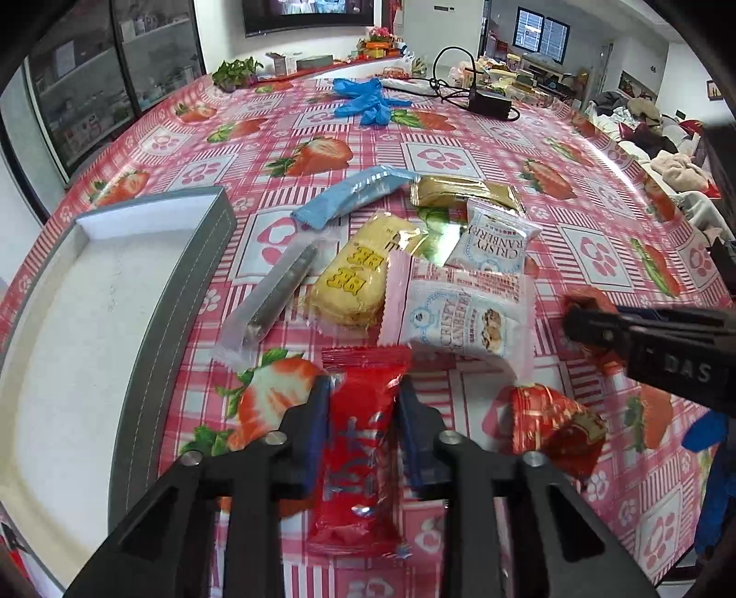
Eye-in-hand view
Find the distance between the spot at pixel (592,414) and the camera. Tell me briefly.
Maybe 8.9 cm.
Give the pixel coordinates of a red packet.
(359,460)
